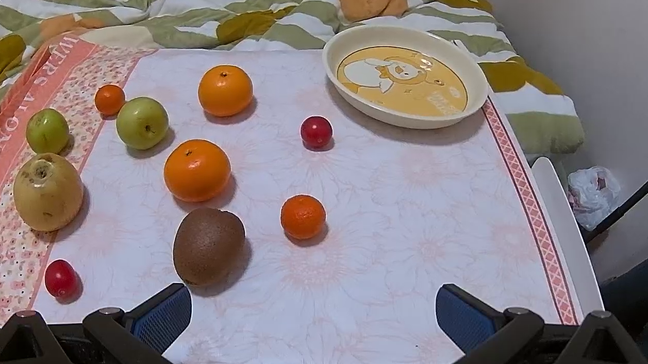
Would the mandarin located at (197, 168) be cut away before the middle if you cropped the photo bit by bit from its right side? no
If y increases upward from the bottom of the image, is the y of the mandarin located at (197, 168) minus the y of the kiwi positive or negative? positive
